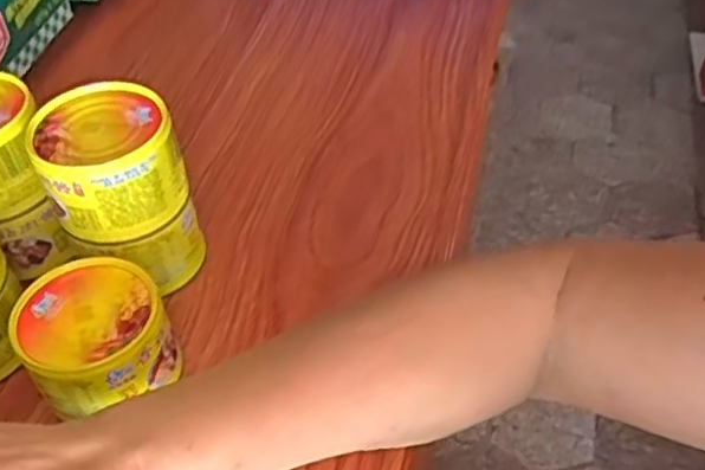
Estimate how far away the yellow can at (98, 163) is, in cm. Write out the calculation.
Endpoints: (29, 157), (182, 157)
Real size ≈ 8.0 cm
Size in pixels = 182 − 29 = 153 px
Focal length ≈ 730 px
Depth = focal length × real size ÷ size in pixels = 730 × 8.0 ÷ 153 = 38.2 cm
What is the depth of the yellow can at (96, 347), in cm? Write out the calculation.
Endpoints: (20, 362), (164, 305)
Real size ≈ 7.7 cm
Size in pixels = √((164 − 20)² + (362 − 305)²) = 155 px
Depth = focal length × real size ÷ size in pixels = 730 × 7.7 ÷ 155 = 36.3 cm
